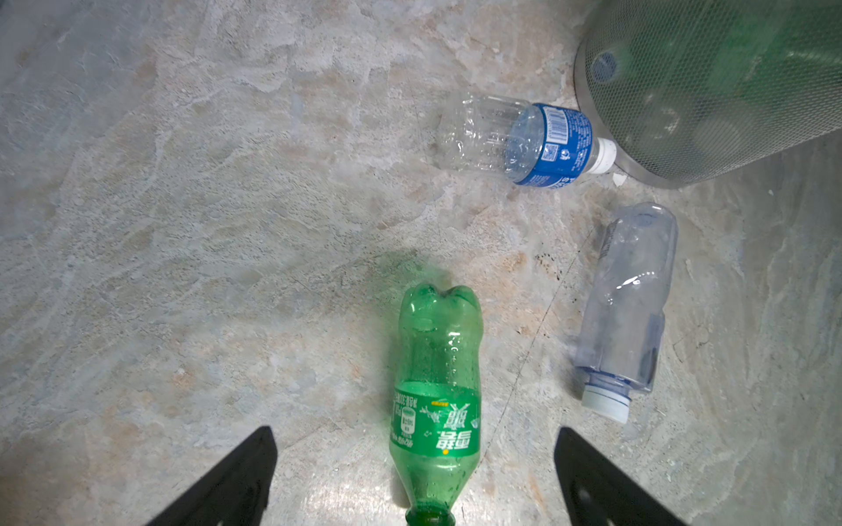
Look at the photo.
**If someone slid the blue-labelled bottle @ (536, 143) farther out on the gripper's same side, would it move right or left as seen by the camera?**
Right.

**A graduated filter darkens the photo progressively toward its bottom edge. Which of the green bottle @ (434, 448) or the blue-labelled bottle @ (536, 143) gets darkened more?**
The green bottle.

